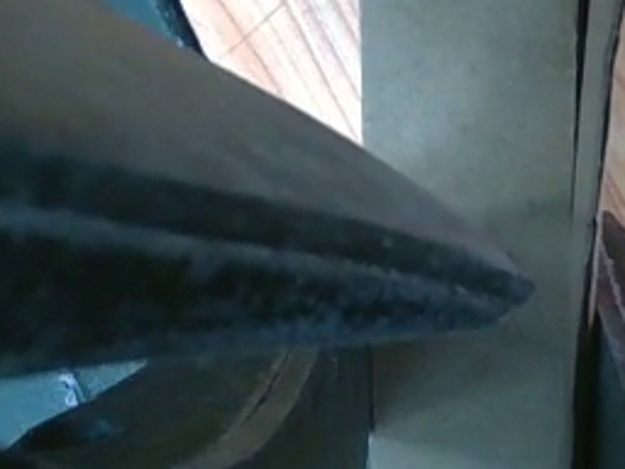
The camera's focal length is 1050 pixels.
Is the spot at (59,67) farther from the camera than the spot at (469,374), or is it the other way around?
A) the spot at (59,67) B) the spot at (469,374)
B
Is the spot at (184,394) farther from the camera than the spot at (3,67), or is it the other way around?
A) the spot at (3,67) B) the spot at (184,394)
B
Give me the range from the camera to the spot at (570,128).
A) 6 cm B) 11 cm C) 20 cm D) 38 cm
B
